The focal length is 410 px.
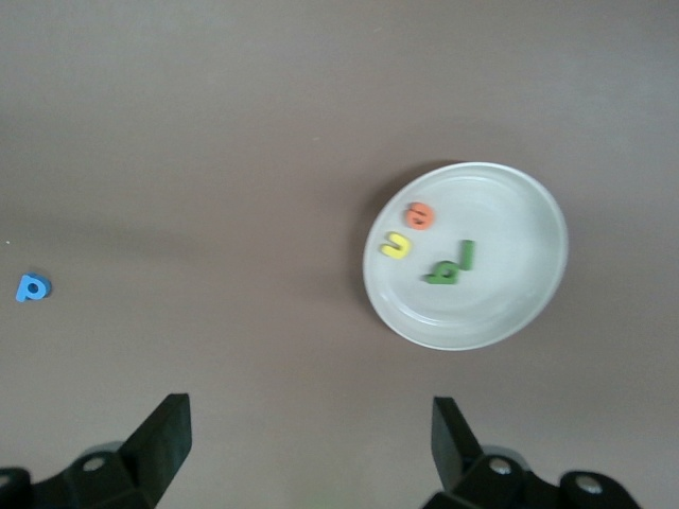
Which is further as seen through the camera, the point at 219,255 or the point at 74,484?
the point at 219,255

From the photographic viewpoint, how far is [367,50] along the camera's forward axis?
352mm

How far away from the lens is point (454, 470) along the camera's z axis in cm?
11.9

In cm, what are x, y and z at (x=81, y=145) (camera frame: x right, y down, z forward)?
(-23.9, -10.1, 37.2)

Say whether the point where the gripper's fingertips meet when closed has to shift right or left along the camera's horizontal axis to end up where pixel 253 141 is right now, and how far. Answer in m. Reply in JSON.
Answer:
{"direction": "left", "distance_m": 0.071}

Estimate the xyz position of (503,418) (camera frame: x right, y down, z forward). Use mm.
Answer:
(198, 199, 501)

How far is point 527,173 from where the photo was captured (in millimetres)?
395

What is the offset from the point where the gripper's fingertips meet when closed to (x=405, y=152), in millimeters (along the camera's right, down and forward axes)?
(70, -157, 220)

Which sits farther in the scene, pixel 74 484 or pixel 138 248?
pixel 138 248

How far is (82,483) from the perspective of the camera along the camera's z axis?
0.323 ft

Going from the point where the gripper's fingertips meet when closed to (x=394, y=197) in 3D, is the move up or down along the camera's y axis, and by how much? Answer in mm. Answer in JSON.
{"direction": "up", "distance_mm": 113}

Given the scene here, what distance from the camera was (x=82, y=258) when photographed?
0.410 meters

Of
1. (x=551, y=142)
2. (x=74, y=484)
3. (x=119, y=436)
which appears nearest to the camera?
(x=74, y=484)

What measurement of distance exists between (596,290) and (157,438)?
0.462 metres

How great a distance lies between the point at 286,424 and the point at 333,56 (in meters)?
0.407

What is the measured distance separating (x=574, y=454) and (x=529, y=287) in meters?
0.266

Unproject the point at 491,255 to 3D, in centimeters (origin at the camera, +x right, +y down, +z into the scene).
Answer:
(15.3, -0.1, 42.1)

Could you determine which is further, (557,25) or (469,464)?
(557,25)

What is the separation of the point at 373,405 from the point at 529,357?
0.622 feet

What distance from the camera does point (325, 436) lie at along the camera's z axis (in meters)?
0.503

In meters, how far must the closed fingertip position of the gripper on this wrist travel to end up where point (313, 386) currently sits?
0.326

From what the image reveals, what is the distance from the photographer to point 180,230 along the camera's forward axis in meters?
0.404

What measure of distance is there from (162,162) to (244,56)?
0.122 meters

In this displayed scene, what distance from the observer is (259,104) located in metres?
0.365

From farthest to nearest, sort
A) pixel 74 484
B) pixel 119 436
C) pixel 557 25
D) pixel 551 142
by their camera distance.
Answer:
pixel 119 436 > pixel 551 142 > pixel 557 25 > pixel 74 484

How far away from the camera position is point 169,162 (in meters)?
0.380

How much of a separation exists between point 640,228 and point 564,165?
0.368 ft
